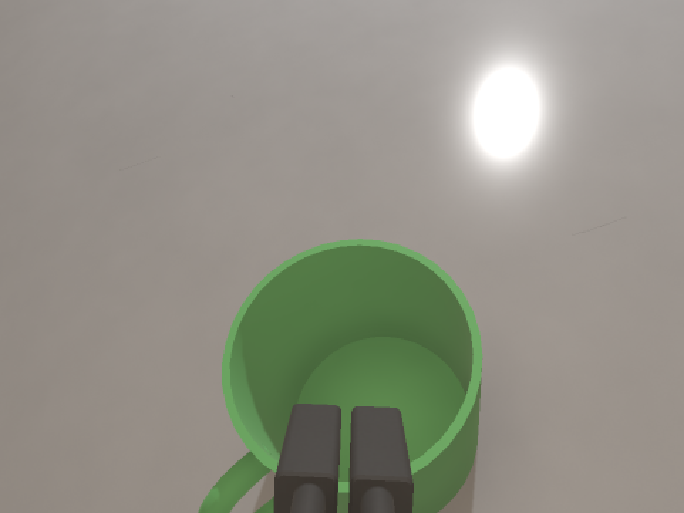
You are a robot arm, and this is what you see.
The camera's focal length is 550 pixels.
Measured from the camera, the spot at pixel column 589, row 219 is 0.308 meters away.
In this photo, of the spot at pixel column 663, row 451 and the mug seen at column 349, row 357, the more distant one is the mug seen at column 349, row 357.
The vector from the mug seen at column 349, row 357 to the spot at pixel column 663, row 451 has a length of 0.145 meters.
Between the spot at pixel column 204, row 421 and the spot at pixel column 128, row 83, the nearer to the camera turns out to be the spot at pixel column 204, row 421.
